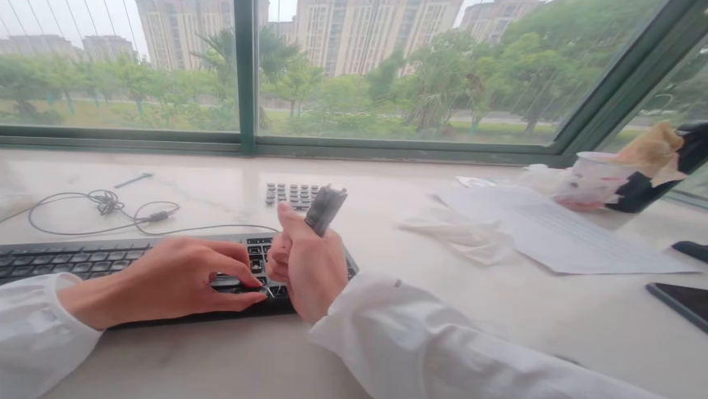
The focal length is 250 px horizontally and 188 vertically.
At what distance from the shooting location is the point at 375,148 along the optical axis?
0.859 metres

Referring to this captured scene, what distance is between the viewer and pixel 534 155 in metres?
0.991

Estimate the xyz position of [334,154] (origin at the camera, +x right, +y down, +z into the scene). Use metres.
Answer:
(-0.069, -0.183, 0.820)

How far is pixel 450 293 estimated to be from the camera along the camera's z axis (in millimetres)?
299

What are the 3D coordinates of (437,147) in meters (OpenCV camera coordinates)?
(0.234, -0.204, 0.913)

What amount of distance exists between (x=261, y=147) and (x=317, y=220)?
0.645 metres

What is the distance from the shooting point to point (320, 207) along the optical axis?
0.684ft

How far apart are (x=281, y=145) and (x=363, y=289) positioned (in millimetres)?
713

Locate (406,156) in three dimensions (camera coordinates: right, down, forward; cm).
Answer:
(14.7, -17.0, 89.1)

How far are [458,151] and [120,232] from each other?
0.945 meters

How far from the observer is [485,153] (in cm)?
96.0

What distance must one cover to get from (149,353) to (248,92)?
0.695m

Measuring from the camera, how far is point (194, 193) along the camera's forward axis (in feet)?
1.424

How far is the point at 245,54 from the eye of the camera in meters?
0.579

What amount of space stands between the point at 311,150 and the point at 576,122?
2.376 ft

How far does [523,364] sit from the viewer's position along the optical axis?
17.5 cm

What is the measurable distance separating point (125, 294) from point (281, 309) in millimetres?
136

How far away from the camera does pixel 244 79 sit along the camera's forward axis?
23.43 inches
